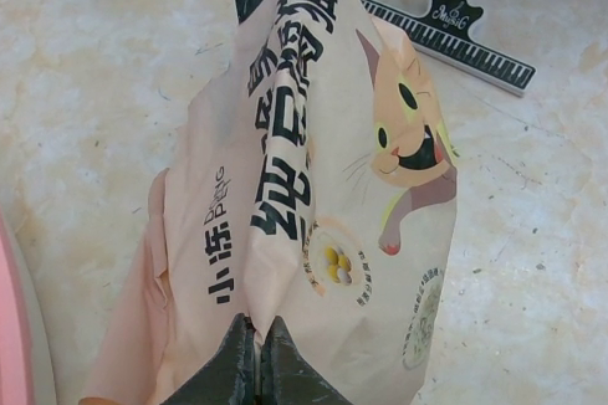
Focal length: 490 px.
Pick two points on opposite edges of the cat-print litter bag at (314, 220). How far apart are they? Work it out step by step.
Real size ≈ 14.2 cm
Edge pixels: (166, 172), (446, 264)
Size in the image = √((446 - 166)² + (264 - 172)²) = 295 px
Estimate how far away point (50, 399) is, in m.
0.289
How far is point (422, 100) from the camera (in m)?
0.222
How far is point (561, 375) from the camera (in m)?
0.279
